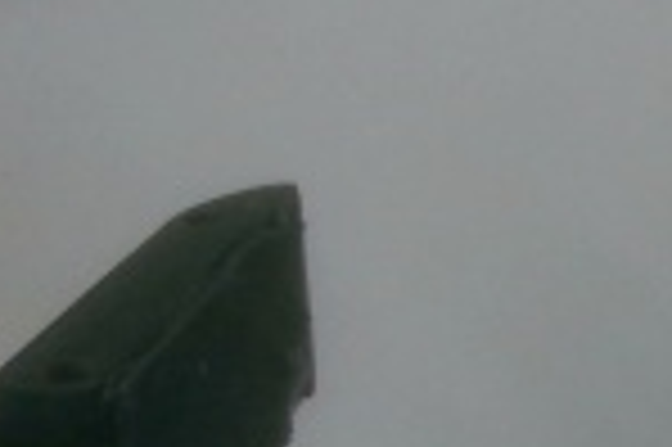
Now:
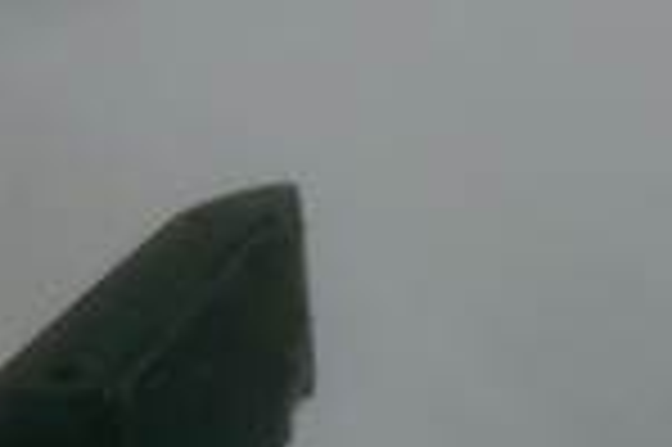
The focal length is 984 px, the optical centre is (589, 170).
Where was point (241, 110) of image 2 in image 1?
[233, 106]
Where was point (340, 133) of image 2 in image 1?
[333, 129]
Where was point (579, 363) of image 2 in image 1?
[573, 362]
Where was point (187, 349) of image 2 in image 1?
on the gripper
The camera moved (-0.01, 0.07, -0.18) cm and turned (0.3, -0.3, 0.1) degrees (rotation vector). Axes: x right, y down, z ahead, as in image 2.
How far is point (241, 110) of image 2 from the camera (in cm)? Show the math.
Same point in image 1: (233, 106)
Lens distortion: small
With the camera's turn undone = (233, 106) rotated by (-0.3, 0.3, -0.1) degrees = (239, 112)
Disparity in x = 239 - 241 = -2 px, too small to triangulate
Depth ≈ 27.0 cm
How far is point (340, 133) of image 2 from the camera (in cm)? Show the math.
Same point in image 1: (333, 129)
Lens distortion: small
With the camera's turn undone = (333, 129) rotated by (-0.3, 0.3, -0.1) degrees = (338, 135)
Disparity in x = 338 - 340 = -2 px, too small to triangulate
Depth ≈ 26.2 cm
